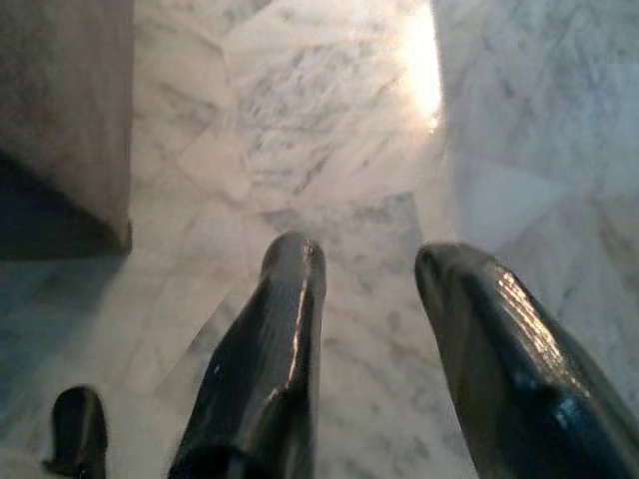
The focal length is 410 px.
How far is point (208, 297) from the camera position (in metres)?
0.648

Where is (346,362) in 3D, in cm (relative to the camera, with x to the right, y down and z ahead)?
(4.3, 20.3, 64.4)

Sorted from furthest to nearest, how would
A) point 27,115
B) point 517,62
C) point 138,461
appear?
point 517,62 > point 138,461 > point 27,115

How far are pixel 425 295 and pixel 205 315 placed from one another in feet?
1.947

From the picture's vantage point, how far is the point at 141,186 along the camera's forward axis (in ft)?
2.235

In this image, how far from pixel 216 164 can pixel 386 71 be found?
372 millimetres

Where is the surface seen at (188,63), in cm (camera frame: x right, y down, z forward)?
(-24.7, -32.3, 76.1)

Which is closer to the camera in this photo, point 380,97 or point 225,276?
point 225,276

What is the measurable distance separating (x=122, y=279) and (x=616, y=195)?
0.910m

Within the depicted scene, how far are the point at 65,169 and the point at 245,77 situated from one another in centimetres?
50.2

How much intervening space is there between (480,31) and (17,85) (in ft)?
2.785

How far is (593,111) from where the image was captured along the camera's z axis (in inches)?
32.32

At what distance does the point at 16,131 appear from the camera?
0.813 feet

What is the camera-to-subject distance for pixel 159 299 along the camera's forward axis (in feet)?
2.098

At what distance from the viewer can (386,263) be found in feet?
2.245

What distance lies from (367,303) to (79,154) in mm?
467

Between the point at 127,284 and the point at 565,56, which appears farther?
the point at 565,56

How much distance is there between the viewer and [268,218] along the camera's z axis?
68.6 centimetres

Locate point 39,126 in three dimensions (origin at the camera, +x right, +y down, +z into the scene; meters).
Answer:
(-0.189, -0.073, 0.273)

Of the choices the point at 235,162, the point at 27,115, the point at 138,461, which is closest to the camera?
the point at 27,115

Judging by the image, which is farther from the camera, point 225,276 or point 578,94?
point 578,94

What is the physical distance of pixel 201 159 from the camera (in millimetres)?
703

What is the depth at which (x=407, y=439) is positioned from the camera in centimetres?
62.7
